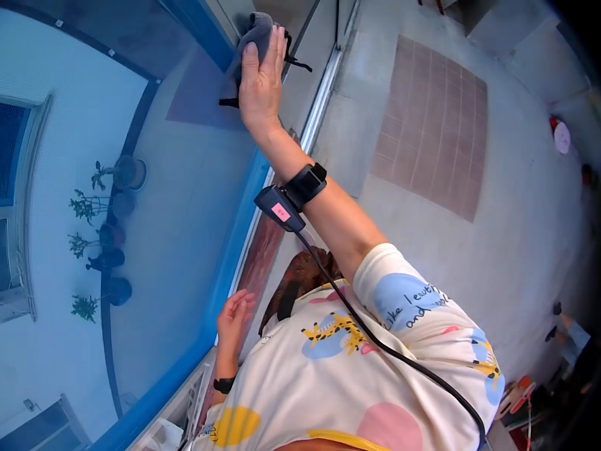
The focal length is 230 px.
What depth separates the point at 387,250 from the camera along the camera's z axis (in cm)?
28.0

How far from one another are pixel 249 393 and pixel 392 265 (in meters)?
0.238

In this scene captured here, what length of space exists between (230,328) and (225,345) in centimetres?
3.7

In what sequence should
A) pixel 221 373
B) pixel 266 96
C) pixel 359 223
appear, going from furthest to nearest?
pixel 221 373
pixel 359 223
pixel 266 96

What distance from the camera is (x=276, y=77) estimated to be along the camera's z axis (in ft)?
0.806

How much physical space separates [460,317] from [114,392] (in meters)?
2.978

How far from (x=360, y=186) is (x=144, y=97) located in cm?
155.5

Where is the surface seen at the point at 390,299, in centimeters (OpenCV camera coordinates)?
(10.1, 8.0, 23.2)

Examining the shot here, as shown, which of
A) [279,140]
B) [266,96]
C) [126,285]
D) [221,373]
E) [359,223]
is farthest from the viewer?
[126,285]

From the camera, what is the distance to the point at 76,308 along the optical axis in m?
0.921

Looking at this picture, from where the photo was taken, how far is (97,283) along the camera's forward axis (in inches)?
47.42

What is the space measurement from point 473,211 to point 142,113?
7.912 feet

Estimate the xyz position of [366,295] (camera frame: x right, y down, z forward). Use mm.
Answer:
(83, 86, 271)

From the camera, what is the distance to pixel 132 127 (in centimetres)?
113.6

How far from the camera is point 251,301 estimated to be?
48.7 centimetres

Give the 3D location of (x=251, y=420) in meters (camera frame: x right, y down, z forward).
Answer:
(-0.046, 0.219, 0.187)

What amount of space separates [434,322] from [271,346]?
0.224 metres

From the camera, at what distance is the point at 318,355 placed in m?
0.243

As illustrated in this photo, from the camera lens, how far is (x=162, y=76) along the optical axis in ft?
3.759

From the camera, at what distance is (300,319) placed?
0.333 meters

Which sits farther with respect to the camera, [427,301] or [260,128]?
[260,128]

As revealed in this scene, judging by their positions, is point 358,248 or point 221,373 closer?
point 358,248
